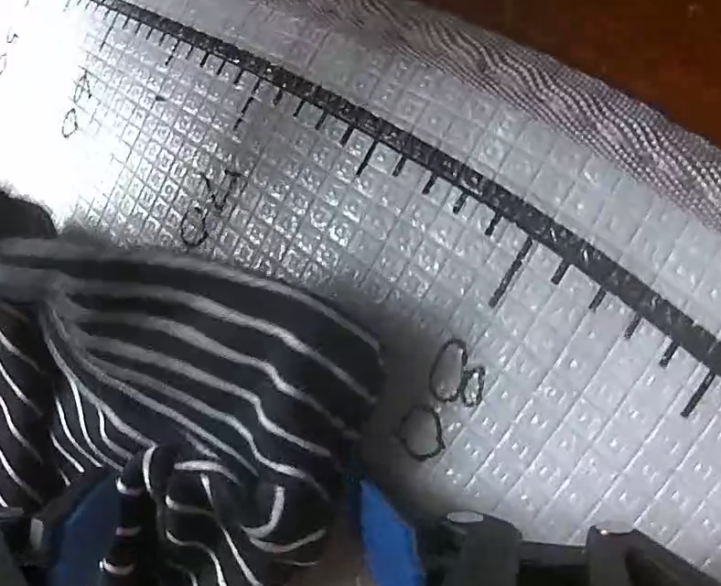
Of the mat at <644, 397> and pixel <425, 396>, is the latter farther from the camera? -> yes
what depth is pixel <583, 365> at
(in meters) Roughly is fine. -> 0.14 m
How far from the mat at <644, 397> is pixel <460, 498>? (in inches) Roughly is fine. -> 2 in
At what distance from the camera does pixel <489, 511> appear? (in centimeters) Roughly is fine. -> 15 cm
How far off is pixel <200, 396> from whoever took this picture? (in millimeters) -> 160 mm
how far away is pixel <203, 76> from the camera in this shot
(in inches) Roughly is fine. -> 8 in
